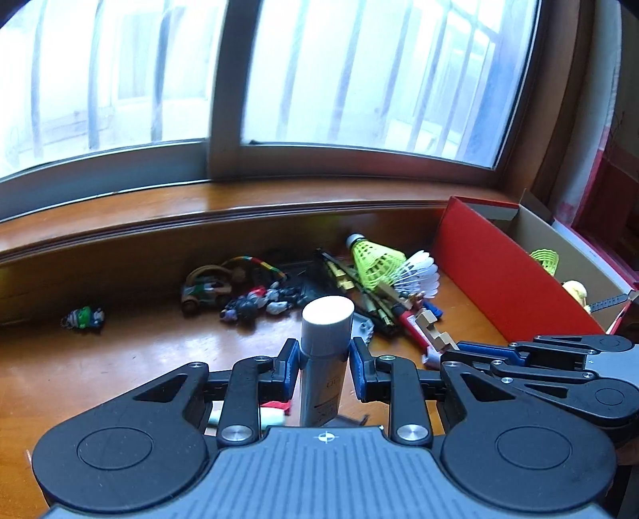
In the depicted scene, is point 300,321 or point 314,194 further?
point 314,194

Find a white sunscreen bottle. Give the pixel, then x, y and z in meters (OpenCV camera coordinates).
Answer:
[326, 351], at (0.000, 0.033, 0.125)

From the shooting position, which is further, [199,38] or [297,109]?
[297,109]

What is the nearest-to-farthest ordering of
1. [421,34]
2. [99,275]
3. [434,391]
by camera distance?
1. [434,391]
2. [99,275]
3. [421,34]

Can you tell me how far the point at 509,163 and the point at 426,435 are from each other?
84.1cm

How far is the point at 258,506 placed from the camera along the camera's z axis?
0.040m

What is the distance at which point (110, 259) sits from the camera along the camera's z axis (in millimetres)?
259

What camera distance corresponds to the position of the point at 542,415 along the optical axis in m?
0.056

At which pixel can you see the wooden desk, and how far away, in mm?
[140,359], 246 mm

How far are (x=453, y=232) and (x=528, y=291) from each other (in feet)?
0.528

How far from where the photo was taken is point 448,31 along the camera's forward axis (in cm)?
50.0

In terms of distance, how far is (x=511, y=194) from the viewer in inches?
26.94

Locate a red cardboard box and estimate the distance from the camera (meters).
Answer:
(499, 272), 0.372 meters

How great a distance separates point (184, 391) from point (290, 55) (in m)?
0.549

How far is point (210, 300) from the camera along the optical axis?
0.315 metres

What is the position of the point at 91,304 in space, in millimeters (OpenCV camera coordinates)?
(-276, 37, 269)

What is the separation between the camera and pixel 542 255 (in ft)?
1.387

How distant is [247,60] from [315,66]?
225 mm

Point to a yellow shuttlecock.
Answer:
(545, 260)

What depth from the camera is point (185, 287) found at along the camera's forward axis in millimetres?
304

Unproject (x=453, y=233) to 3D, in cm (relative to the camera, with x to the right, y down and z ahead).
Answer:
(20.3, -6.4, 44.8)
